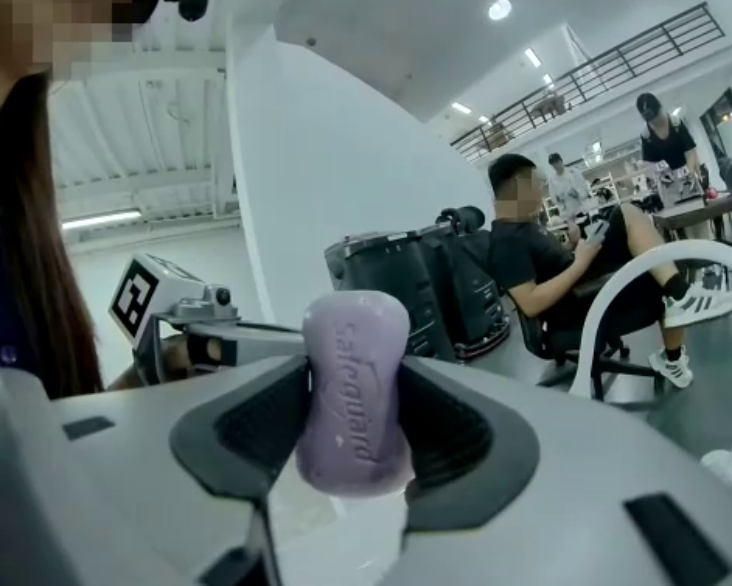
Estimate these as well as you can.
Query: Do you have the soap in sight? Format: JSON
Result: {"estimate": true}
